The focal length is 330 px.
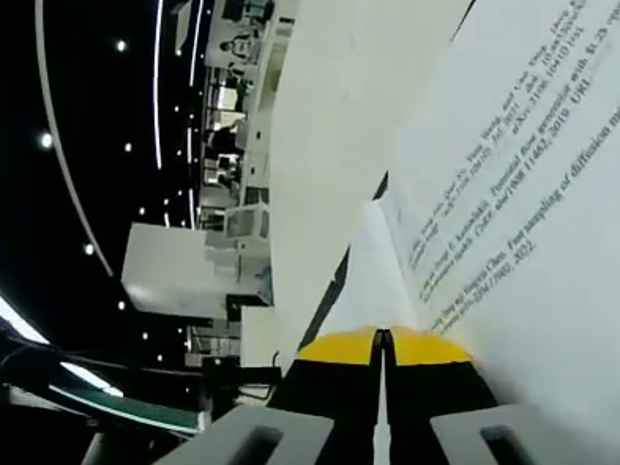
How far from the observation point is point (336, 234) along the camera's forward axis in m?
0.250

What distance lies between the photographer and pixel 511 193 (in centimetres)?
6.9

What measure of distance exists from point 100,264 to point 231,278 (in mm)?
1803

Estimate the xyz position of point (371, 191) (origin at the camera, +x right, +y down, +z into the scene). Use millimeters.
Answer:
(35, -23, 187)

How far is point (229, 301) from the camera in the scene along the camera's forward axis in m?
4.425

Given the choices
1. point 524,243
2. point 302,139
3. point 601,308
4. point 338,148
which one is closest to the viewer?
point 601,308

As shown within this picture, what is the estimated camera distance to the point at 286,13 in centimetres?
179.7

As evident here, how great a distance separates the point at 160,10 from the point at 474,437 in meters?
5.355

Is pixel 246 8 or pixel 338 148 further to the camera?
pixel 246 8

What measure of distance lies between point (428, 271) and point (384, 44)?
5.75 inches

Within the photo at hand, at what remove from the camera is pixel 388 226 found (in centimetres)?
14.3

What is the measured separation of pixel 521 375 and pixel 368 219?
0.112m

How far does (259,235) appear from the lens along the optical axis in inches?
131.63

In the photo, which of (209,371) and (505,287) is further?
(209,371)

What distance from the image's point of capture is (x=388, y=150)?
0.545 ft

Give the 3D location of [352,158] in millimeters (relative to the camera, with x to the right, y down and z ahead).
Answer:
(28, -50, 221)

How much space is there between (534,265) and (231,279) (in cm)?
434.0

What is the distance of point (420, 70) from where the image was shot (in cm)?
13.4

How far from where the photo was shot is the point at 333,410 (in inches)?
2.72

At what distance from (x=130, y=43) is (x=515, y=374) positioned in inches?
193.45

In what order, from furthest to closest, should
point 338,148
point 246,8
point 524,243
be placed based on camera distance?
point 246,8 > point 338,148 > point 524,243

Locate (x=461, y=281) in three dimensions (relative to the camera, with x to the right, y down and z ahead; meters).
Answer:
(0.043, 0.015, 0.088)

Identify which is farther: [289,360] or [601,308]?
[289,360]
